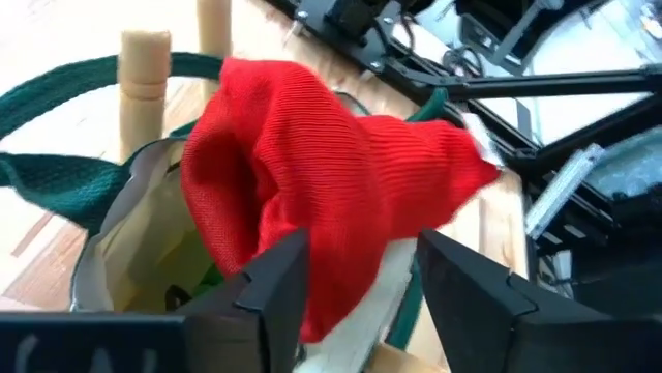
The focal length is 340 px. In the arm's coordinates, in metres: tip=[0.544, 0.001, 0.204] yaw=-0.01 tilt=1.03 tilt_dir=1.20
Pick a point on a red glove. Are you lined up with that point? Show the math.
Red glove: at (310, 197)
Going straight down, the gripper lands at: (363, 248)
Offset right in the picture ≈ -0.021 m
Offset up in the picture ≈ 0.013 m
Picture right, in the arm's axes = (cos(yaw), sin(yaw)) = (cos(-0.01), sin(-0.01)) = (1.000, -0.010)
Picture up, in the arm's axes = (-sin(yaw), cos(yaw)) = (0.010, 1.000)
Move = offset right * picture right + offset up * picture up = -0.021 * (1.000, -0.010) + 0.013 * (0.010, 1.000) = (-0.021, 0.013) m
Target = tip + move = (0.544, 0.001) + (-0.021, 0.013) = (0.523, 0.014) m
Length of the move = sqrt((-0.021)^2 + 0.013^2) = 0.025 m
Lined up (within 0.02 m)? 0.025 >= 0.02, so no
